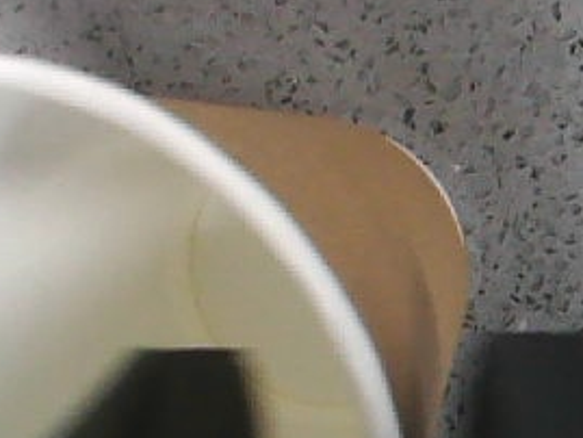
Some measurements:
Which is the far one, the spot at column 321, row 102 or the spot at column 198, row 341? The spot at column 321, row 102 is further away.
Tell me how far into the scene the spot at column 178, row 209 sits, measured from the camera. 17.9 cm or so.
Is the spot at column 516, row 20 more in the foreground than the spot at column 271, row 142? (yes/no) no
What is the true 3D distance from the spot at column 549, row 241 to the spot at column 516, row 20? Estimated: 4.5 cm.
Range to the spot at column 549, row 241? About 21.5 cm from the camera.
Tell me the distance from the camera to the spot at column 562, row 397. Maybe 8.7 cm.
